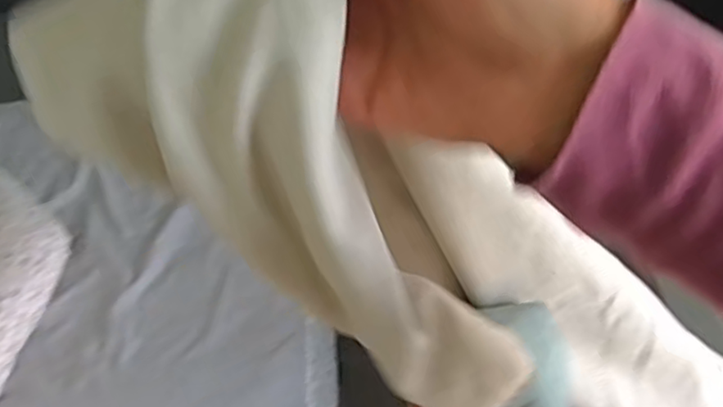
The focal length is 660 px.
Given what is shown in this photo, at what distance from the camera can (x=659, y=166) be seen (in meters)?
0.180

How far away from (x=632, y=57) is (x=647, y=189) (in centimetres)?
3.7

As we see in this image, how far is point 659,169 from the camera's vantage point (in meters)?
0.180

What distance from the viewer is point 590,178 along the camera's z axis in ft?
0.599

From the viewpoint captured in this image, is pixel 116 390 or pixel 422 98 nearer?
pixel 422 98

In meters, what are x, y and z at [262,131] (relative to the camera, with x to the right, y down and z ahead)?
(-0.030, -0.022, 0.197)

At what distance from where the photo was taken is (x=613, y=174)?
7.15 inches

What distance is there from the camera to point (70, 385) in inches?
35.29

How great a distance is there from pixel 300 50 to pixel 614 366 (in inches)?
11.93

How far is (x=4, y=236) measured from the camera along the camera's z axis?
940 millimetres

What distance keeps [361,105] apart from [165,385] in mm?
788

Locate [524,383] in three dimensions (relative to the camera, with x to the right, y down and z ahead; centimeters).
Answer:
(7.0, 7.7, 28.2)

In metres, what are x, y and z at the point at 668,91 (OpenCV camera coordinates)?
(0.083, -0.030, 0.176)

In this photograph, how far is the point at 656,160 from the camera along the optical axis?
17.9 cm

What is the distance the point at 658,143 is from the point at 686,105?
0.012 m

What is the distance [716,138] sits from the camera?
176 mm

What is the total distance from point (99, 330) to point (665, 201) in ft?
2.995

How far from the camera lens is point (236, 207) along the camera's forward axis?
0.215 metres

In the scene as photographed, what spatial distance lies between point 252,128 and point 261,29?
0.030 metres
